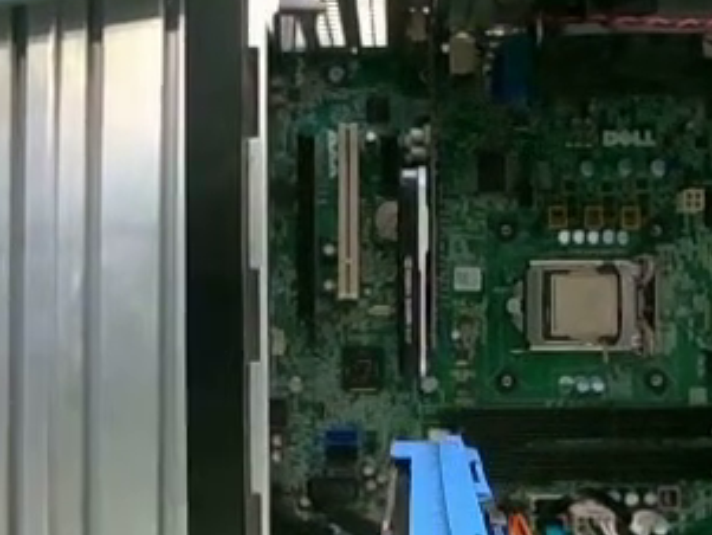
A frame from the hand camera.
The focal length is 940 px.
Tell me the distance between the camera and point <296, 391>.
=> The estimated depth of point <296, 391> from the camera is 0.464 meters.
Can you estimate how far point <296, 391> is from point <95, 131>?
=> The straight-line distance between point <95, 131> and point <296, 391> is 0.174 meters.
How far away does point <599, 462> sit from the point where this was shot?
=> In camera coordinates, point <599, 462> has a depth of 0.453 meters.
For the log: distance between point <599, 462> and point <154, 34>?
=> The real-world distance between point <599, 462> and point <154, 34> is approximately 0.315 meters.
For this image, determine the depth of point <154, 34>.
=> The image puts point <154, 34> at a depth of 0.497 meters.
